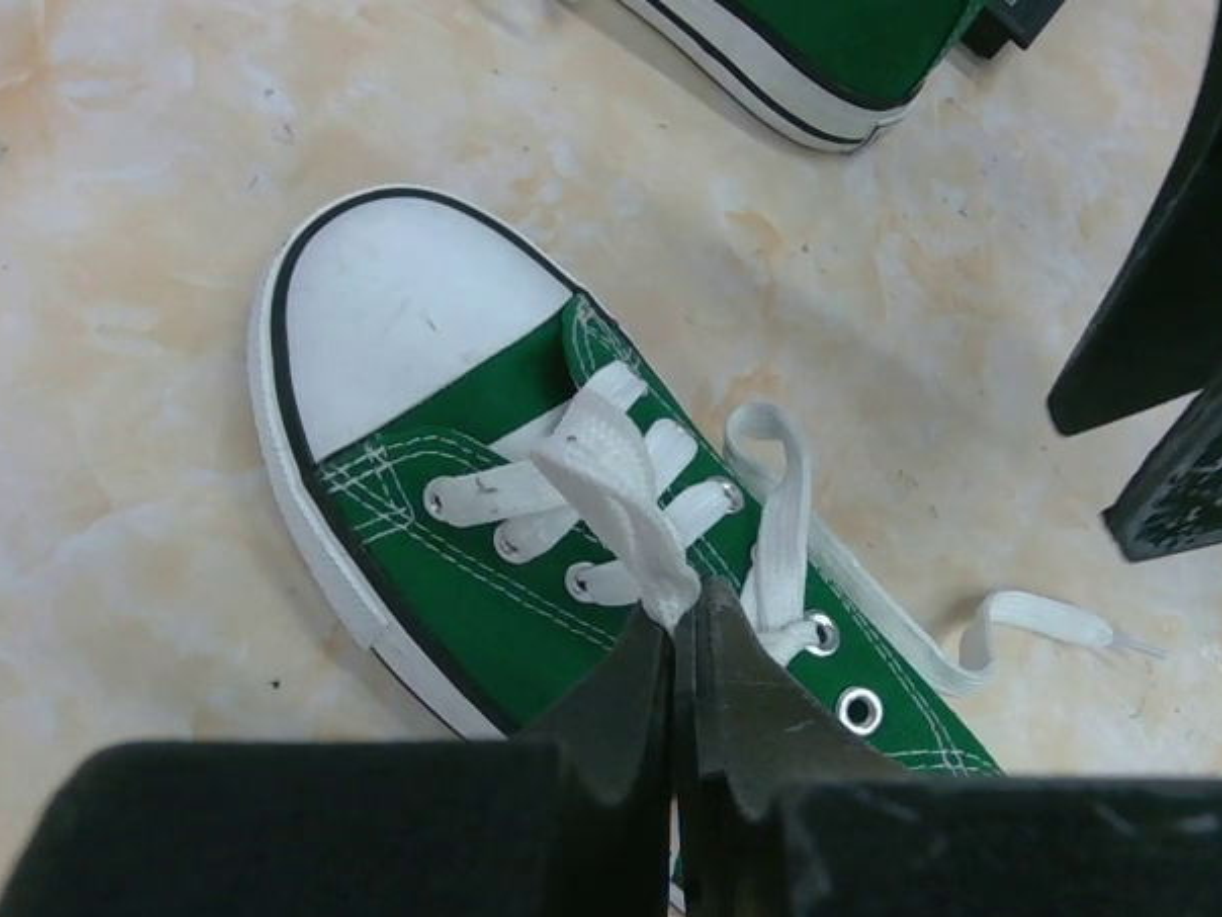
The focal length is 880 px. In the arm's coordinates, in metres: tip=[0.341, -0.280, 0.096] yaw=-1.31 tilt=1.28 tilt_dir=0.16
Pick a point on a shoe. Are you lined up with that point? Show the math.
Shoe: at (822, 61)
Going straight down, the gripper lands at: (593, 680)
Error right in the picture ≈ 0.058 m
Error up in the picture ≈ 0.193 m
Picture right, in the arm's axes = (cos(yaw), sin(yaw)) = (cos(-1.31), sin(-1.31)) = (0.258, -0.966)
Picture up, in the arm's axes = (-sin(yaw), cos(yaw)) = (0.966, 0.258)
Move = error right × picture right + error up × picture up = 0.058 × (0.258, -0.966) + 0.193 × (0.966, 0.258) = (0.201, -0.006) m
New position = tip + move = (0.341, -0.280) + (0.201, -0.006) = (0.542, -0.286) m
Length of the move = √(0.201² + (-0.006)²) = 0.201 m
Lined up (within 0.02 m)? 0.201 ≥ 0.02, so no
